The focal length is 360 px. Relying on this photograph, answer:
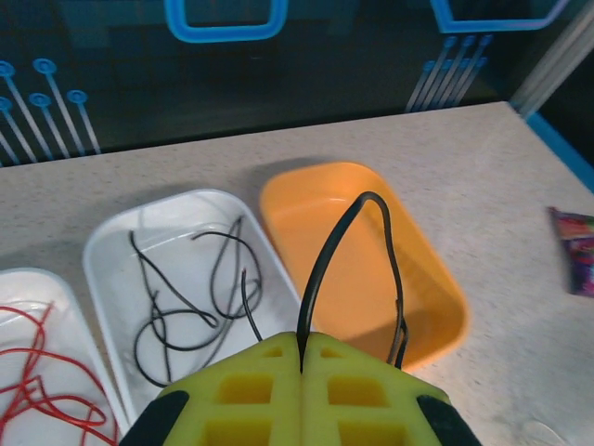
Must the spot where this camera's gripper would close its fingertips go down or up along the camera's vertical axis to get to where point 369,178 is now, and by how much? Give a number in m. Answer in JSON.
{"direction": "up", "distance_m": 0.088}

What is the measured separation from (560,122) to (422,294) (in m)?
0.529

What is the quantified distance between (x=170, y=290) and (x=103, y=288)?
69 mm

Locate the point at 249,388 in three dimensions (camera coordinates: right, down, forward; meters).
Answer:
(-0.010, 0.033, 0.072)

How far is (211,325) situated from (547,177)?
587mm

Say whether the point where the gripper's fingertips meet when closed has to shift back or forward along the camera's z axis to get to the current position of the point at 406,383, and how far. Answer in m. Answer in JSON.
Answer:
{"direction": "back", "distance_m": 0.026}

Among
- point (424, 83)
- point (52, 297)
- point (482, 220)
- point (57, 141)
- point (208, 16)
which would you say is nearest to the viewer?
point (52, 297)

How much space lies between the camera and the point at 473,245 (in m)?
0.493

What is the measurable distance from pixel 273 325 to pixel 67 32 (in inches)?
14.14

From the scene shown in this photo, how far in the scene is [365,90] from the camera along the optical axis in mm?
565

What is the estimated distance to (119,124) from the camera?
1.494 ft

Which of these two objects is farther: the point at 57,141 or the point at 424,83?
the point at 424,83

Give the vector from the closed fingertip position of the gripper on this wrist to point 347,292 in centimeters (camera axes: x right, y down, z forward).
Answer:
(5.7, 4.6, 32.6)

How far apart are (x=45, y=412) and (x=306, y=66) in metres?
0.474

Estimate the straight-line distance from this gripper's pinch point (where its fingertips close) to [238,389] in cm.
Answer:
2.5

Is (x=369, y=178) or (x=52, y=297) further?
(x=369, y=178)

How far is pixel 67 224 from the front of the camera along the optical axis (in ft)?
1.345

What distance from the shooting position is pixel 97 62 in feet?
1.266

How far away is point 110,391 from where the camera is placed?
10.61 inches

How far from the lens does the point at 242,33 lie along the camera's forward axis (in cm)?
42.0

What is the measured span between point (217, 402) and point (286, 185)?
1.223ft

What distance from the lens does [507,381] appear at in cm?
39.5

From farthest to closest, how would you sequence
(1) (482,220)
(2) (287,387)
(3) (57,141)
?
(1) (482,220), (3) (57,141), (2) (287,387)

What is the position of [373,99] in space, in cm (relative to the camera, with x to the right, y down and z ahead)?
(12.5, -20.0, 58.9)

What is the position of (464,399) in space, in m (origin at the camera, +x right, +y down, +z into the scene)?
(0.176, 0.185, 0.376)

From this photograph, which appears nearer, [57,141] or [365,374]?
[365,374]

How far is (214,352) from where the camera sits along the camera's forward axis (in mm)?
357
